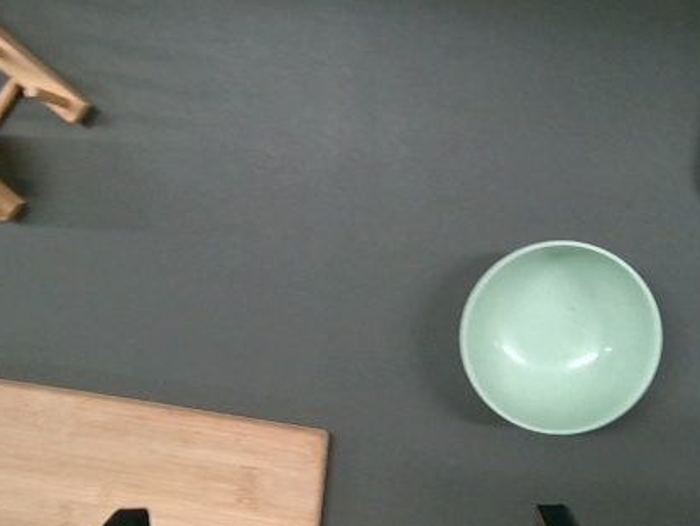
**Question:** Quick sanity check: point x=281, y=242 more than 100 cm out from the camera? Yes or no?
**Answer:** no

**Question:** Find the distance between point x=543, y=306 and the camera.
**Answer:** I'd estimate 48.7 cm.

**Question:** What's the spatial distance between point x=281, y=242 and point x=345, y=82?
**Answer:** Roughly 13.5 cm.

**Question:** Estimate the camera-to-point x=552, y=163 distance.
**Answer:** 49.1 cm from the camera.

